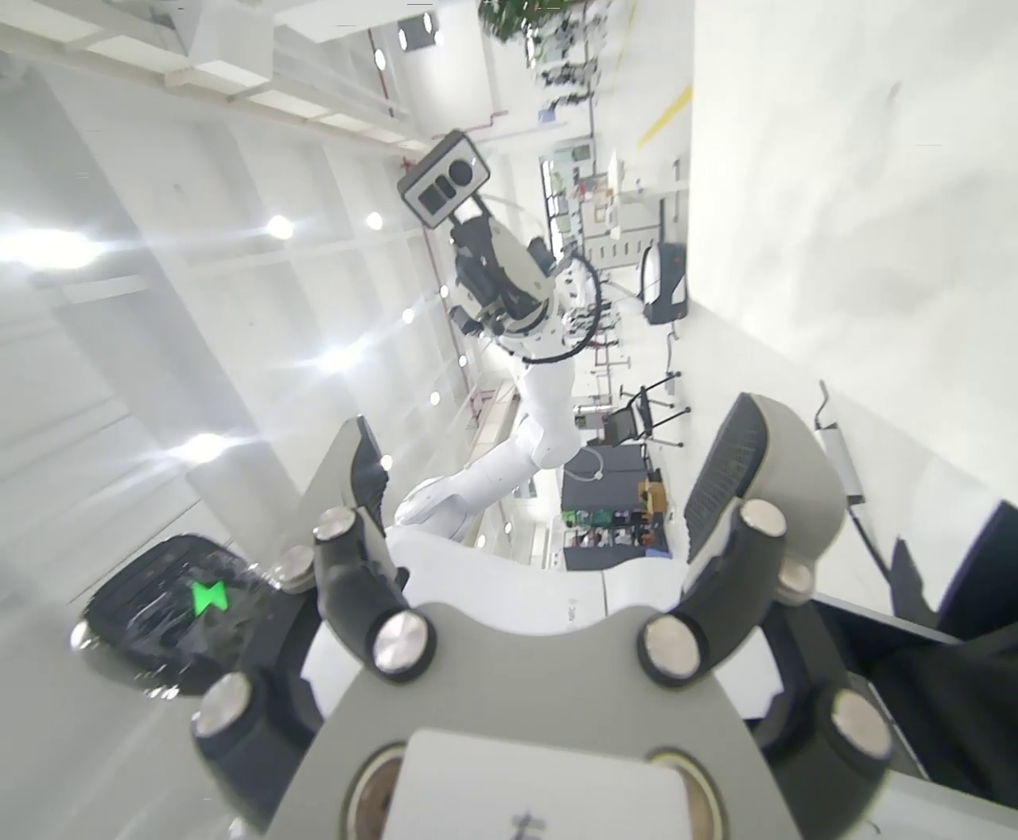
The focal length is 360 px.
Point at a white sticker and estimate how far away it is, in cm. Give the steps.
Position in the image: (461, 786)
Edge pixels: (398, 785), (683, 785)
Apparent span = 683 - 398 = 285 px
Real span: about 3.6 cm
Distance from the camera = focal length * real span / apparent span = 360 * 3.6 / 285 = 4.5 cm
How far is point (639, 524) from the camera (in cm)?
482.2
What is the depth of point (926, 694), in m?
0.456
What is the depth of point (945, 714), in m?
0.437
